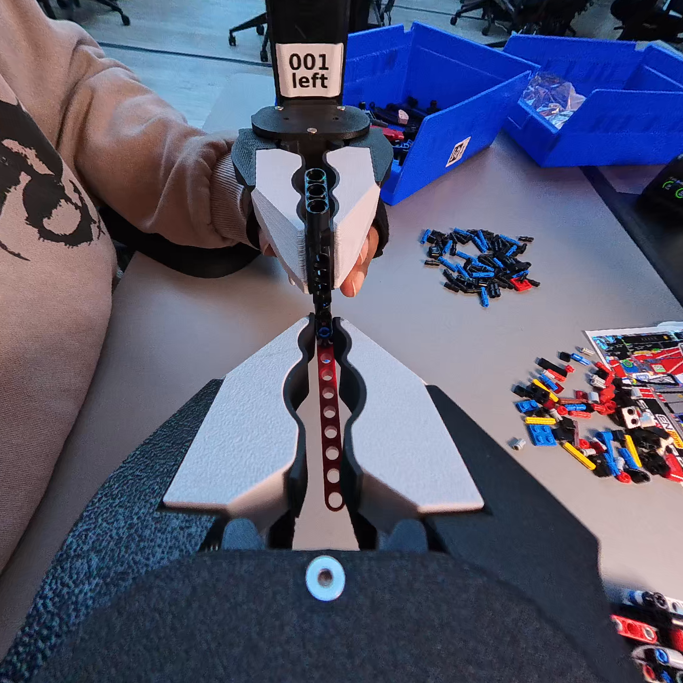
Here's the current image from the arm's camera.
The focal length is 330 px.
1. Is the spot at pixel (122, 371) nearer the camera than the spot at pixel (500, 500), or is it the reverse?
the spot at pixel (500, 500)
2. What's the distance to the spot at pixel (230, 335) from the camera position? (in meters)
roughly 0.276 m
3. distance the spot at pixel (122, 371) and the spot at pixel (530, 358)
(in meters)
roughly 0.347 m
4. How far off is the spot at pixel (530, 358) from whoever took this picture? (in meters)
roughly 0.304 m
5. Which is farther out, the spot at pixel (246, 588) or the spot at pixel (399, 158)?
the spot at pixel (399, 158)
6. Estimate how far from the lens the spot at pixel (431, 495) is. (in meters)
roughly 0.065 m
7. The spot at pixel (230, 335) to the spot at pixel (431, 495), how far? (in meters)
roughly 0.243 m
